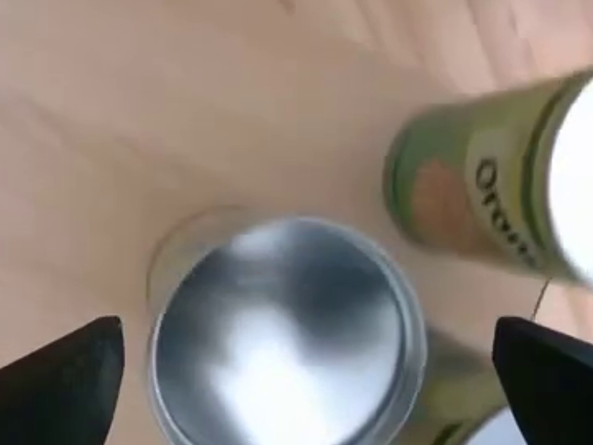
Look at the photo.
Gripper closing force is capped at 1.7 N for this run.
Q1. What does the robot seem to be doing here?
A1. Picking up a can

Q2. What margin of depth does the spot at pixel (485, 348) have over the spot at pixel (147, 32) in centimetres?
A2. 4.7 centimetres

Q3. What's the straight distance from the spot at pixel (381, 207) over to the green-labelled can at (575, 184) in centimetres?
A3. 9.8 centimetres

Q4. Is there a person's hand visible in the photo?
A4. No, there is no person's hand in view.

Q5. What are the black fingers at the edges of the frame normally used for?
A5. They are used to grip and hold objects.

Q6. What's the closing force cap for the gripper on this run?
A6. The gripper closing force is capped at 1.7 N.

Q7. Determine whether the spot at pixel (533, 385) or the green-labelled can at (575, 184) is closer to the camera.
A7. The spot at pixel (533, 385)

